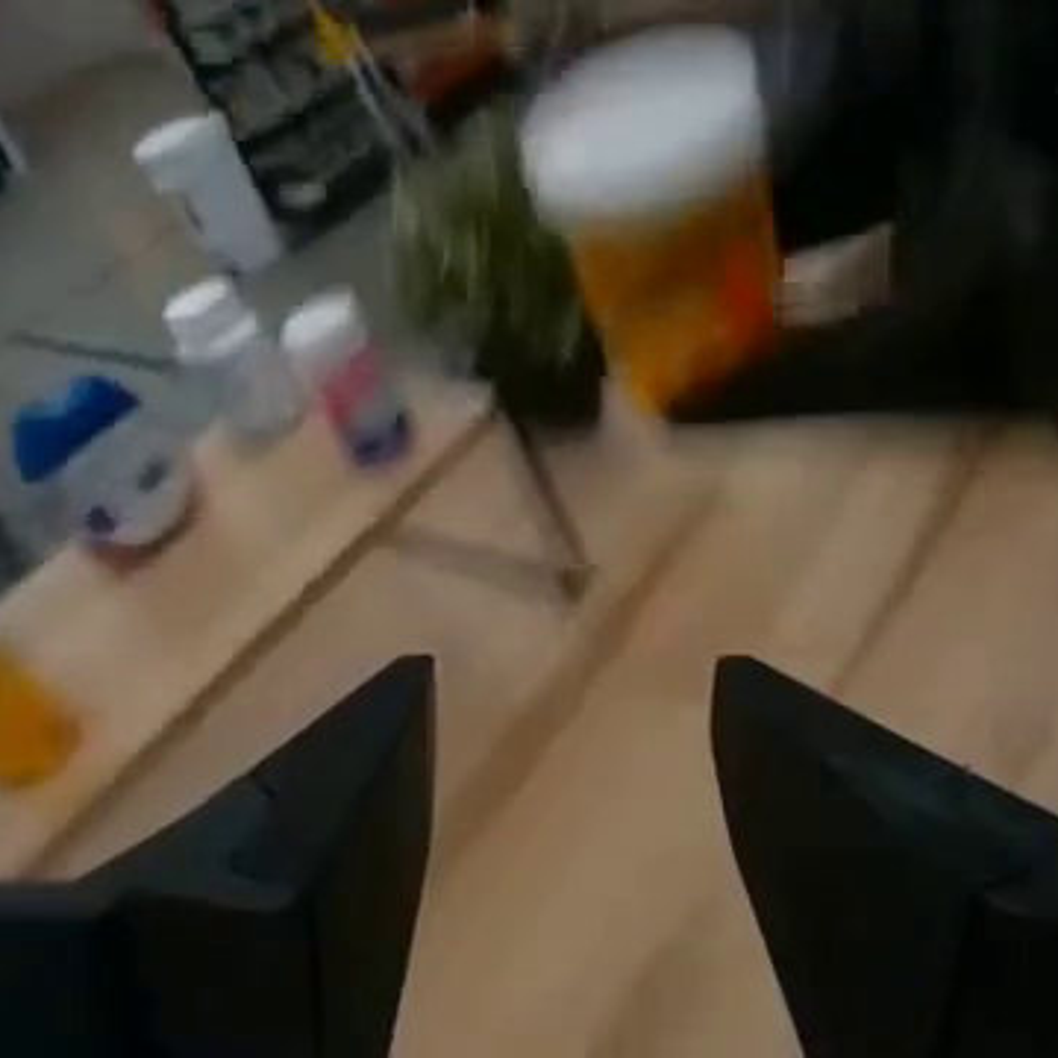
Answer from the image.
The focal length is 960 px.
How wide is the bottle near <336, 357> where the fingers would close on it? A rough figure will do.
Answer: ~4 cm
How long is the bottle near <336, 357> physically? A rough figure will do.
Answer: ~9 cm
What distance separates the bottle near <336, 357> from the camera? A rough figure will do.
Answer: ~44 cm
